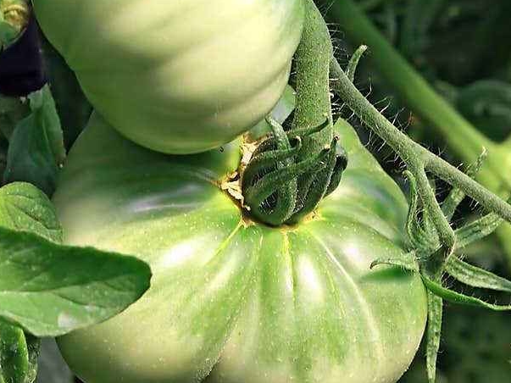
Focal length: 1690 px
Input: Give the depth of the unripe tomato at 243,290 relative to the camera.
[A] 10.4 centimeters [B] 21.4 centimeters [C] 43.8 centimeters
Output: C
